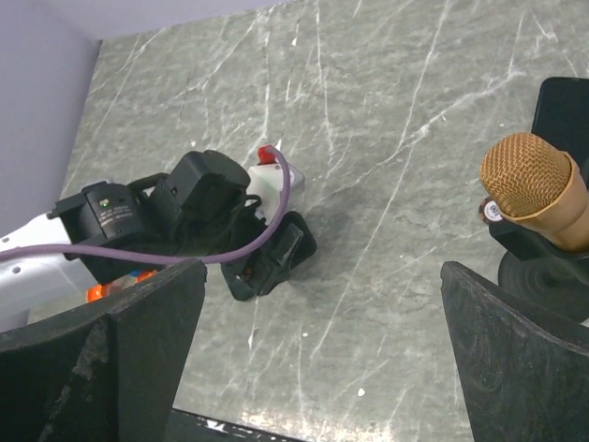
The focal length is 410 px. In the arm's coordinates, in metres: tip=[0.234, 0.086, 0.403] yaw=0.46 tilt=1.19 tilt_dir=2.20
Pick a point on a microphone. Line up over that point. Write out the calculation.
Microphone: at (531, 179)
Going straight down, the gripper lands at: (453, 313)
Error right in the picture ≈ 0.081 m
Error up in the picture ≈ 0.056 m
Picture right, in the arm's axes = (cos(yaw), sin(yaw)) = (cos(0.46), sin(0.46)) = (0.896, 0.444)
Picture up, in the arm's axes = (-sin(yaw), cos(yaw)) = (-0.444, 0.896)
Move = error right × picture right + error up × picture up = 0.081 × (0.896, 0.444) + 0.056 × (-0.444, 0.896) = (0.048, 0.086) m
New position = tip + move = (0.234, 0.086) + (0.048, 0.086) = (0.282, 0.172) m
Length of the move = √(0.048² + 0.086²) = 0.098 m
Lined up already (within 0.02 m)? 0.098 ≥ 0.02, so no
